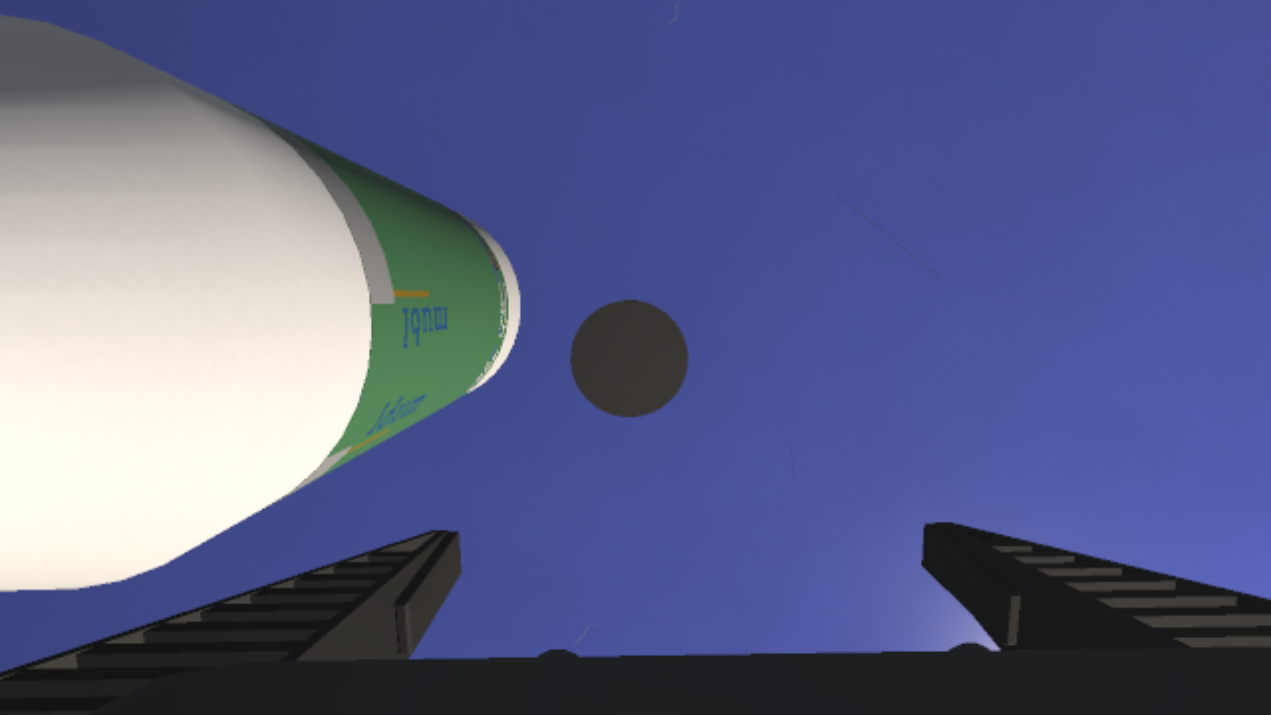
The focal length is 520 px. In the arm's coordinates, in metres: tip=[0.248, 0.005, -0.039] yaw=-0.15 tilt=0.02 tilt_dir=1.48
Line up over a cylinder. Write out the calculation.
Cylinder: pixel (628, 358)
Where the gripper would land: (671, 459)
Offset right in the image: about -0.012 m
Offset up in the image: about 0.035 m
Image right, in the arm's axes = (cos(yaw), sin(yaw)) = (cos(-0.15), sin(-0.15)) = (0.989, -0.149)
Image up, in the arm's axes = (-sin(yaw), cos(yaw)) = (0.149, 0.989)
Move = offset right * image right + offset up * image up = -0.012 * (0.989, -0.149) + 0.035 * (0.149, 0.989) = (-0.007, 0.036) m
Goal = tip + move = (0.248, 0.005) + (-0.007, 0.036) = (0.241, 0.041) m
Distance to move = sqrt((-0.007)^2 + 0.036^2) = 0.037 m
Already lined up (within 0.02 m)? 0.037 >= 0.02, so no
